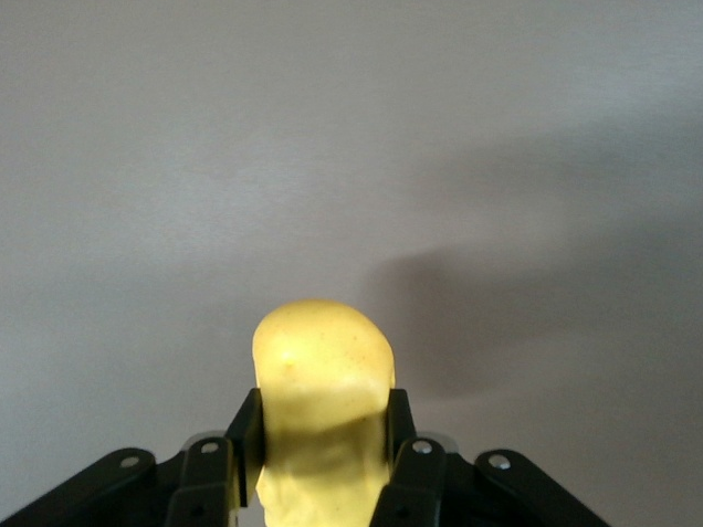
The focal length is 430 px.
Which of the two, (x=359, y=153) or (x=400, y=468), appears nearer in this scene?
(x=400, y=468)

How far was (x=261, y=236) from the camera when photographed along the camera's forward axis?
0.277 meters

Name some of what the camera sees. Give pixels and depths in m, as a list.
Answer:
- potato [322, 380]: 0.142 m

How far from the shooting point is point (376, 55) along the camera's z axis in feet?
0.814

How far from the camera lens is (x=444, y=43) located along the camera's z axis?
0.792 feet

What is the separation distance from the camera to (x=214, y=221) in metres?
0.281

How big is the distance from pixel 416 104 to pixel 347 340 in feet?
0.527

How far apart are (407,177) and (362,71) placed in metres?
0.067

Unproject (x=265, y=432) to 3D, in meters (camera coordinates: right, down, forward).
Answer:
(-0.030, 0.059, 0.150)

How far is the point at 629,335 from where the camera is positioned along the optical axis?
0.253 metres

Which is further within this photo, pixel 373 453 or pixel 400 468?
pixel 373 453

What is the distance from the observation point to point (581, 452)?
269 mm

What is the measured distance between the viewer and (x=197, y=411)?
1.009ft

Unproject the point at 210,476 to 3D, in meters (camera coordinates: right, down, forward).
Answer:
(-0.033, 0.050, 0.099)

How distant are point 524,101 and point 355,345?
179mm

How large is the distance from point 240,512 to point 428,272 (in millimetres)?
228

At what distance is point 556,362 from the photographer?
262 millimetres
